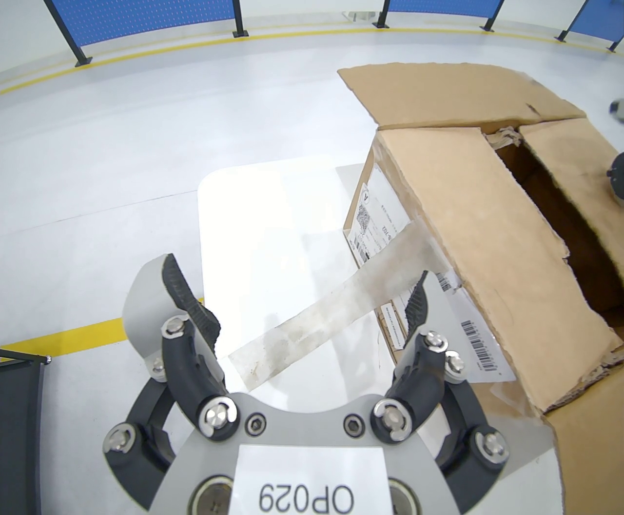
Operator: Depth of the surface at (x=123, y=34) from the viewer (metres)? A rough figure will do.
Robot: ~1.78 m
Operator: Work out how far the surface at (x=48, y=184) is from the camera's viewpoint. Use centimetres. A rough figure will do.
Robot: ~120 cm
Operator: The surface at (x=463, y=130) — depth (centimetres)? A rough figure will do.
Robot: ~22 cm
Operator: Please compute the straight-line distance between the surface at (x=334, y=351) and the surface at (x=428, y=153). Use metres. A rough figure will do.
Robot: ~0.23 m
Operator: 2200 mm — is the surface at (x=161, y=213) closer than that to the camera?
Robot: yes
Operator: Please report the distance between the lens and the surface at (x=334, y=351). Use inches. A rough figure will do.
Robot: ~11 in
